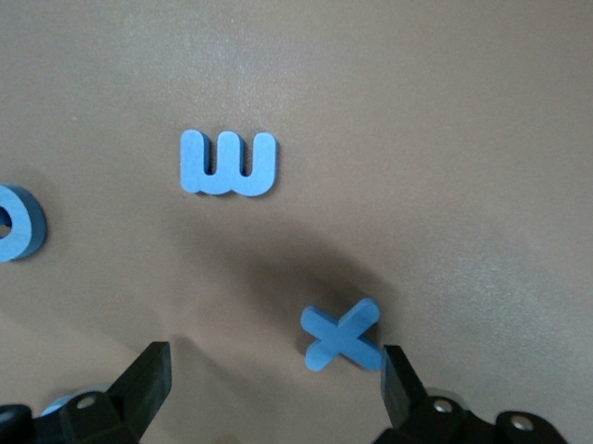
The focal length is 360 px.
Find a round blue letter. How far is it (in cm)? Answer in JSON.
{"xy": [14, 224], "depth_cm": 14.4}
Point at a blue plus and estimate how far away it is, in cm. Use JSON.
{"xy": [343, 335], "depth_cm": 14.6}
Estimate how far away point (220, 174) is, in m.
0.138
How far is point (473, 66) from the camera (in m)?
0.136
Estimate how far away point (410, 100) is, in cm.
13.9
